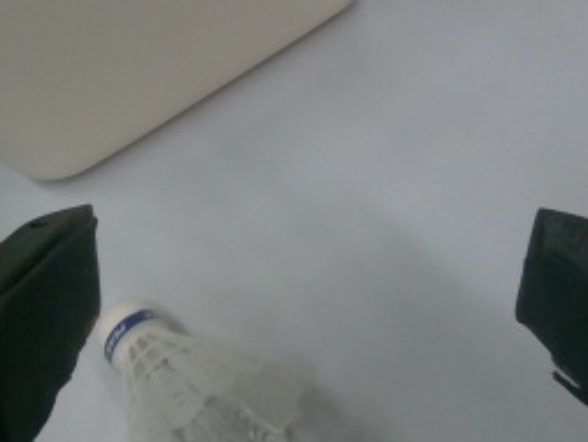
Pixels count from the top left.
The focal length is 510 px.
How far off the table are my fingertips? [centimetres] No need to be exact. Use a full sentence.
To bring its tips level with the table, the hand must descend 11 cm.

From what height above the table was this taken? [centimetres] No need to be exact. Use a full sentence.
The lens's height over the table is 21 cm.

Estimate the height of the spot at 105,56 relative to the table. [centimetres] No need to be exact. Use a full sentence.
Relative to the table, the height of the spot at 105,56 is 7 cm.

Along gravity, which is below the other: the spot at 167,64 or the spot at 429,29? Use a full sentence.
Of the spot at 167,64 and the spot at 429,29, the spot at 429,29 is lower.

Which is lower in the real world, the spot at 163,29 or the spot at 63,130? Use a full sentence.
The one that's lower is the spot at 63,130.

